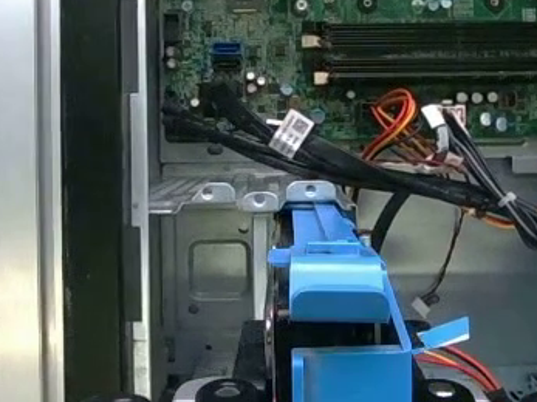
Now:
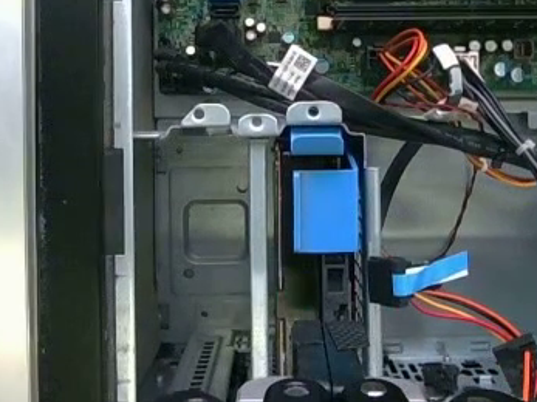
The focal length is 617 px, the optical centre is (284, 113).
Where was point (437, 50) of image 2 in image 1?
[425, 110]
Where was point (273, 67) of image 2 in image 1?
[272, 126]
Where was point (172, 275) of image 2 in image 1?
[177, 311]
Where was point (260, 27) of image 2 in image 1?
[260, 80]
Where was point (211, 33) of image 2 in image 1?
[214, 93]
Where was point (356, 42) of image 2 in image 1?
[350, 94]
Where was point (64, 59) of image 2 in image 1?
[86, 149]
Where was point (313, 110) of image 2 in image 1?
[310, 188]
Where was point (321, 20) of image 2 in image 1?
[317, 76]
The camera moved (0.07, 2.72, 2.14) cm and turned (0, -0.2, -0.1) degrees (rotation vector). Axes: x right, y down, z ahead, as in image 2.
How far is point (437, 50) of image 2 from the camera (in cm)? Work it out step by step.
In image 1: (425, 110)
Lens distortion: small
Corrected for the turn = (425, 110) rotated by (0, 0.2, 0.1) degrees = (427, 110)
Parallax in y = 110 - 50 = 60 px
Pixels from centre = 110 - 113 = -3 px
Depth = (focal length × move down - pixels from centre × move ahead) / parallax = (617 × 2.72 - (-3) × 2.14) / 60 = (1678.24 - (-6.42)) / 60 = 1684.66 / 60 = 28.1 cm
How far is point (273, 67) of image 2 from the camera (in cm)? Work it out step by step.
In image 1: (272, 126)
Lens distortion: small
Corrected for the turn = (272, 126) rotated by (0, 0.2, 0.1) degrees = (274, 126)
Parallax in y = 126 - 67 = 59 px
Pixels from centre = 126 - 113 = 13 px
Depth = (focal length × move down - pixels from centre × move ahead) / parallax = (617 × 2.72 - 13 × 2.14) / 59 = (1678.24 - 27.82) / 59 = 1650.42 / 59 = 28.0 cm
